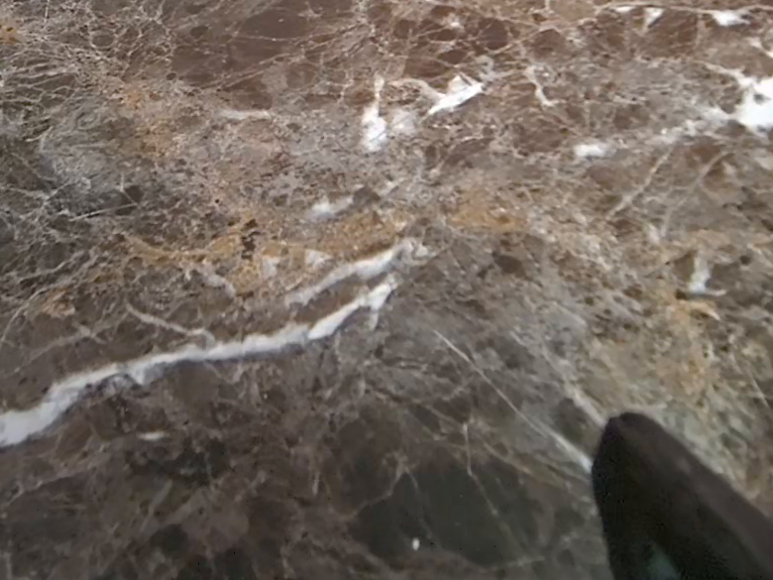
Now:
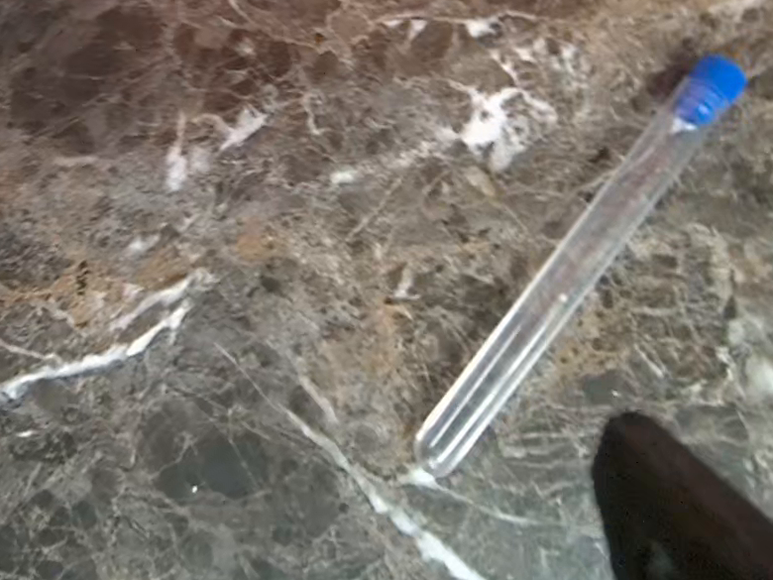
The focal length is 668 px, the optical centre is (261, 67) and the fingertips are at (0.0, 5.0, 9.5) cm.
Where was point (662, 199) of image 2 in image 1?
out of view
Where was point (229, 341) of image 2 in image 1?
[456, 331]
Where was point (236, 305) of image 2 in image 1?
[463, 286]
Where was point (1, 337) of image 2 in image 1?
[132, 303]
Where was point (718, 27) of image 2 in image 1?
out of view
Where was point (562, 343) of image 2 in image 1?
out of view
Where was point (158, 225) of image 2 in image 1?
[351, 186]
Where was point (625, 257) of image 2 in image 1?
out of view
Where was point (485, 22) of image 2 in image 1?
[734, 13]
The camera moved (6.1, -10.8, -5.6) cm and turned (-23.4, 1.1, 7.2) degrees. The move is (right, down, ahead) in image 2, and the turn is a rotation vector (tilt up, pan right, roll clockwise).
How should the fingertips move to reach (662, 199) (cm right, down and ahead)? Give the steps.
In image 1: out of view, so can't triangulate
Estimated depth ≈ 22.8 cm
Right of the camera ≈ 13.7 cm
Down from the camera ≈ 4.2 cm
Offset = (right, down, depth) − fingertips = (13.7, 4.2, 22.8) − (0.0, 5.0, 9.5) = (13.7, -0.8, 13.3) cm
If I closed now, would that point be between the fingertips? no
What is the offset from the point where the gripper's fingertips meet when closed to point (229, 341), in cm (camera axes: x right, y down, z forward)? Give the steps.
In image 1: (456, 331)
Lens distortion: small
Without the rotation = (456, 331) rotated by (23.4, -1.1, -7.2) degrees = (443, 22)
Parallax in y = 22 − 341 = -319 px
Pixels from centre = 22 − 67 = -45 px
Depth = (focal length × move down − pixels from centre × move ahead) ÷ parallax = (668 × (-10.8) − (-45) × (-5.6)) ÷ (-319) = (-7214.4 − 252) ÷ (-319) = -7466.4 ÷ (-319) = 23.4 cm
Right of the camera ≈ -1.1 cm
Down from the camera ≈ 9.0 cm
Offset = (right, down, depth) − fingertips = (-1.1, 9.0, 23.4) − (0.0, 5.0, 9.5) = (-1.1, 4.0, 13.9) cm
If I closed now, would that point be between the fingertips? no
